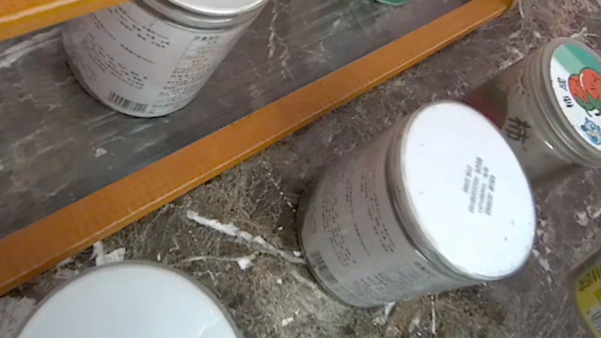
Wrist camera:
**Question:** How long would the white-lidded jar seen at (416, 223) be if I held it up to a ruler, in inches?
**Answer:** 4.8 in

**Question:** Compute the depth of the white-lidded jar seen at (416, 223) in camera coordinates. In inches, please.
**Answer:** 9.8 in

